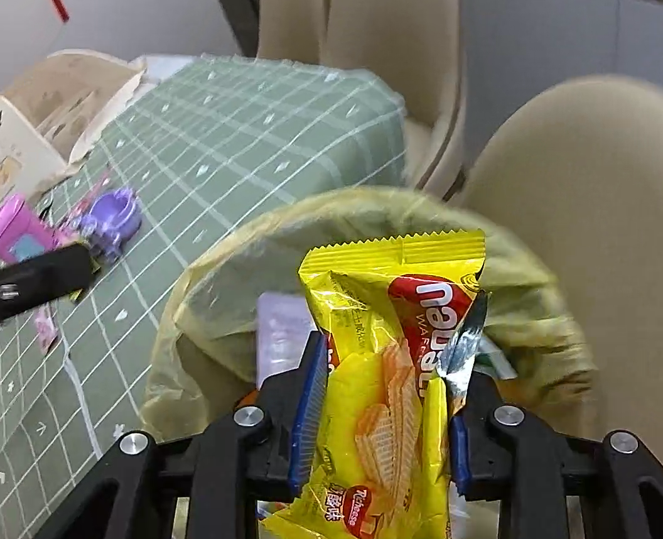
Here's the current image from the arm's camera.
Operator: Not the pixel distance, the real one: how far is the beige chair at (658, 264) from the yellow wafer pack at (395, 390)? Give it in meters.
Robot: 0.115 meters
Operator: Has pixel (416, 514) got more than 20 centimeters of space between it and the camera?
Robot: no
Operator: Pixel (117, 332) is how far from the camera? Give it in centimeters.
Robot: 29.9 centimeters
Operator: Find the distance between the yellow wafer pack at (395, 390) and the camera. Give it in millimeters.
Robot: 105 millimeters
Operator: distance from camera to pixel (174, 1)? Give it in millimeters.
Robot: 1707 millimeters
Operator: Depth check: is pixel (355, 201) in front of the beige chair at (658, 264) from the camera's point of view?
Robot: no
